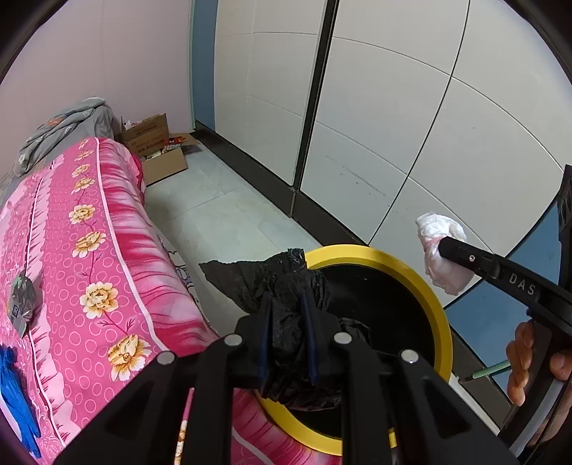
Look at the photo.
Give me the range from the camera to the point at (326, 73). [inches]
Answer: 20in
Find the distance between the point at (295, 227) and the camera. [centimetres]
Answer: 105cm
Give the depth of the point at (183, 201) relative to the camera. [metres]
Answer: 1.08m
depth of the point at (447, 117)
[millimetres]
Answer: 345mm
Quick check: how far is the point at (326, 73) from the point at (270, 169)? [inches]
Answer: 21in
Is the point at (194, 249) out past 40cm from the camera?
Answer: Yes
